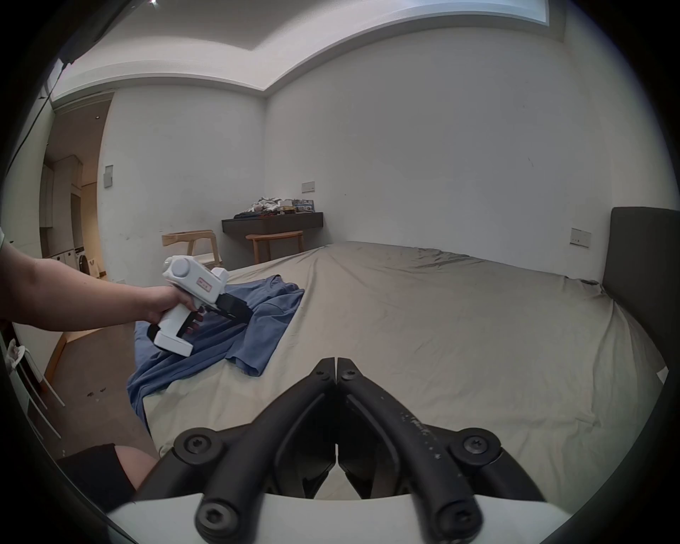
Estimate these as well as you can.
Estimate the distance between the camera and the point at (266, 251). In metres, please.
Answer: 1.62 m
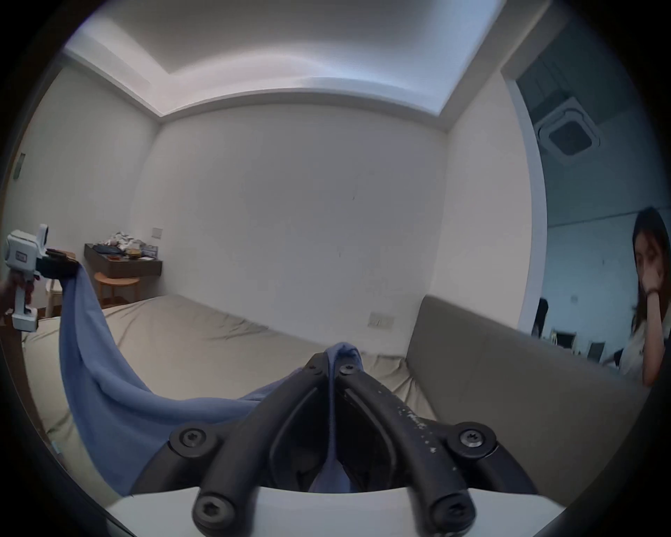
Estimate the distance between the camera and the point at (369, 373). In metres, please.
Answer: 1.09 m
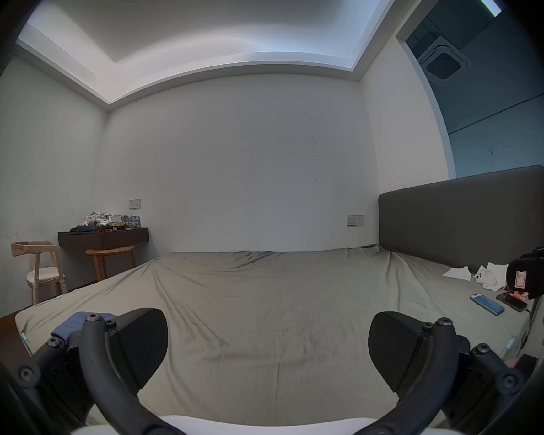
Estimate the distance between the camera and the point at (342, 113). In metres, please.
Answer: 1.54 m
